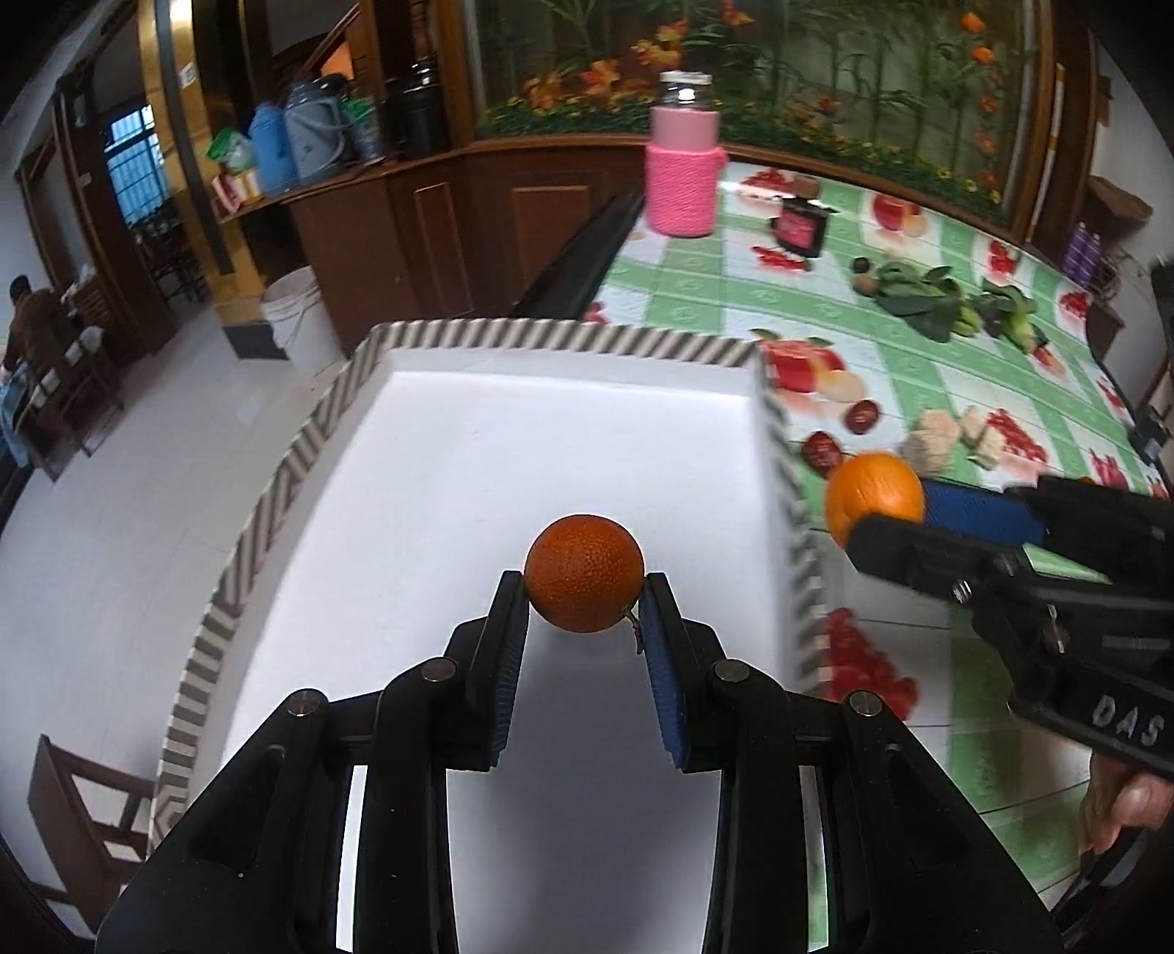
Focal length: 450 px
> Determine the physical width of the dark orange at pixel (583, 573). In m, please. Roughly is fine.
Maybe 0.03 meters.
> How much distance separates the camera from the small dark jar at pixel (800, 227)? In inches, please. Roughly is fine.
Estimated at 15 inches.
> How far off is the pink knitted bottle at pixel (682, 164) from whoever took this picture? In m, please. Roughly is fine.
Approximately 0.36 meters.
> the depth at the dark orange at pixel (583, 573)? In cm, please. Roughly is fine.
11 centimeters, roughly.
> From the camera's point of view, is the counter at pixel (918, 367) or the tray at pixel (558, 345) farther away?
The counter, it's more distant.
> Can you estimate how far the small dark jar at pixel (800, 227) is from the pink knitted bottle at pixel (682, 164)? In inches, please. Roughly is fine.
approx 6 inches
